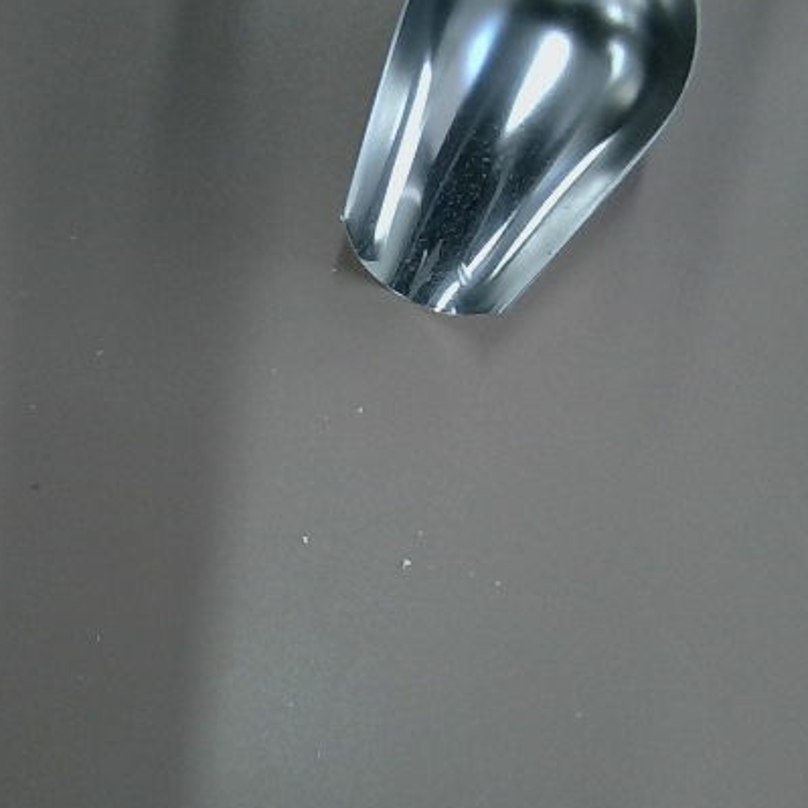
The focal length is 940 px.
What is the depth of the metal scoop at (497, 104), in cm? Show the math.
Real span ≈ 9.4 cm
Endpoints: (384, 69), (647, 150)
Span in the image = √((647 - 384)² + (150 - 69)²) = 275 px
Distance = focal length × real span / span in the image = 940 × 9.4 / 275 = 32.1 cm
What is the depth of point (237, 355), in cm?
35.7
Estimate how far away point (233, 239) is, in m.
0.352
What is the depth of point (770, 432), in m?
0.362
